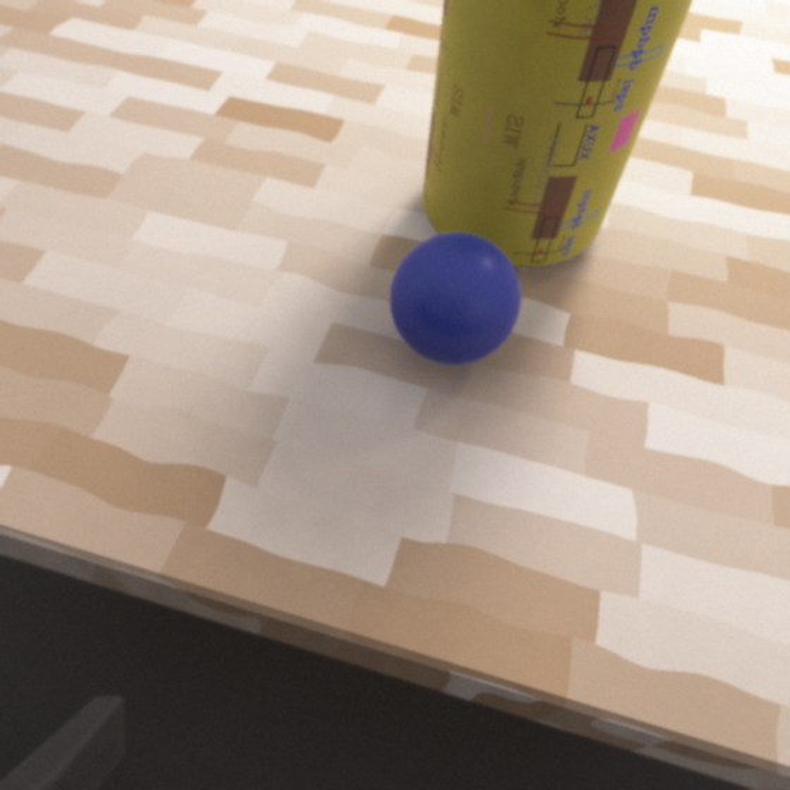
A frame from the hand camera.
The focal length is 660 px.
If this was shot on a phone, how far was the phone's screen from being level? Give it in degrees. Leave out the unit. 34
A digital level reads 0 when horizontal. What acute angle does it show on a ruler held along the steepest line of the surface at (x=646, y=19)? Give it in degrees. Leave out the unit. 90
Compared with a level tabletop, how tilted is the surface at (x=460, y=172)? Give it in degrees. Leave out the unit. 90
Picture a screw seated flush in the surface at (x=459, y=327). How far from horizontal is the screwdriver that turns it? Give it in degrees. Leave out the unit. 24
